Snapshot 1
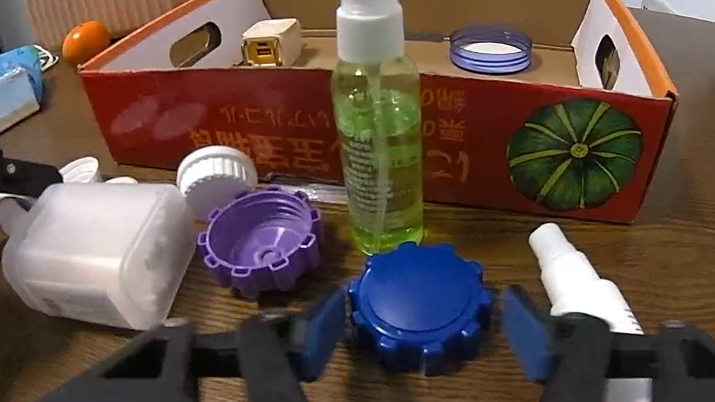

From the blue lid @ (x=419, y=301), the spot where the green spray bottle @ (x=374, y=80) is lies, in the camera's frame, 15 millimeters to the left, 77 millimeters up and 9 millimeters back.
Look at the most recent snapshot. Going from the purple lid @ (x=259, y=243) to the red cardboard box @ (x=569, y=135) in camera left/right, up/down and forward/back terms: 132 millimeters to the right, 46 millimeters up and 1 millimeter back.
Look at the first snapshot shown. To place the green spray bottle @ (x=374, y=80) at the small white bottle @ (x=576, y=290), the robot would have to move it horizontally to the right in the image.
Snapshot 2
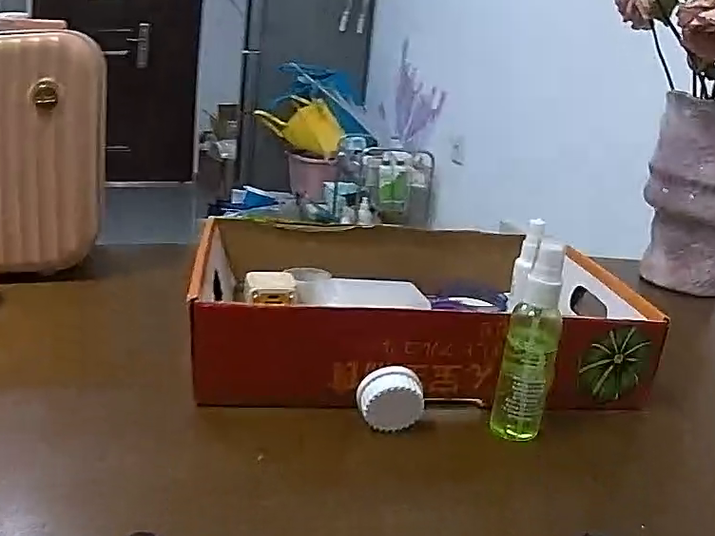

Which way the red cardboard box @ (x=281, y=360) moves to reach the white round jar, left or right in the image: right.
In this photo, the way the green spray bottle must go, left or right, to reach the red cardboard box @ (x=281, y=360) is left.
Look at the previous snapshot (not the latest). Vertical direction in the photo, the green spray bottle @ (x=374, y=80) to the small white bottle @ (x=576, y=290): down.
